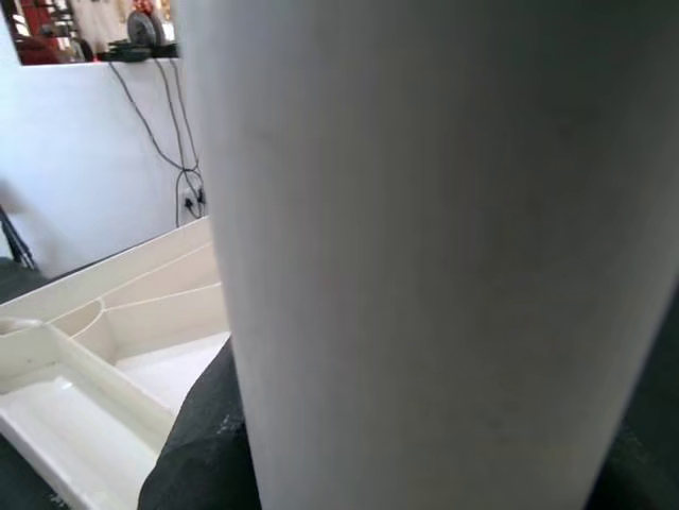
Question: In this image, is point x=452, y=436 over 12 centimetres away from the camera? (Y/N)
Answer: N

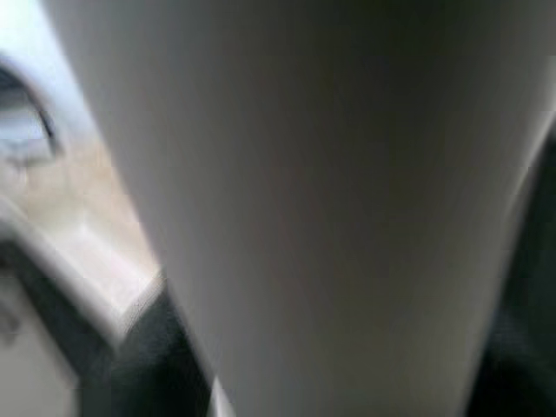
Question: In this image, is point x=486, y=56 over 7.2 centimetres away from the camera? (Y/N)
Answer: N

